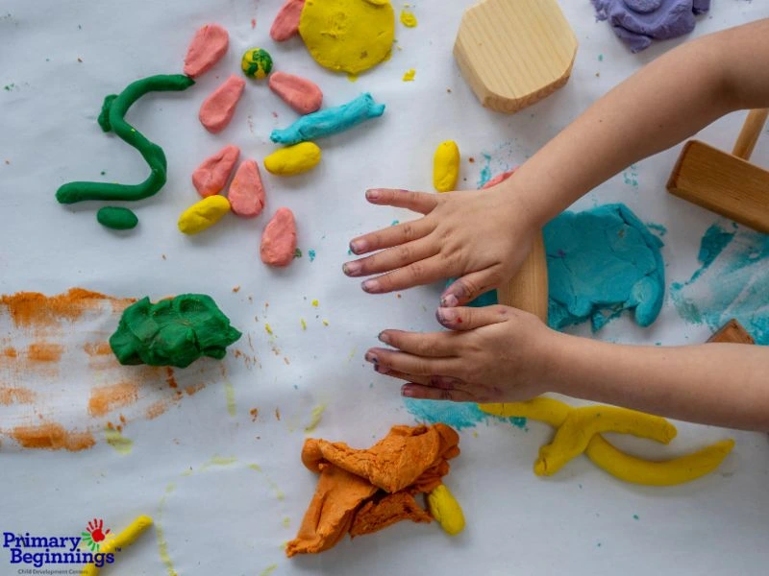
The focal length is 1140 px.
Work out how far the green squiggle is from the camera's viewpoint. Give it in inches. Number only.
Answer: 31.2
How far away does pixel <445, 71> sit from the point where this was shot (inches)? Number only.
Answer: 32.3
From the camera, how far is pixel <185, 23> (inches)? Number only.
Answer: 31.8
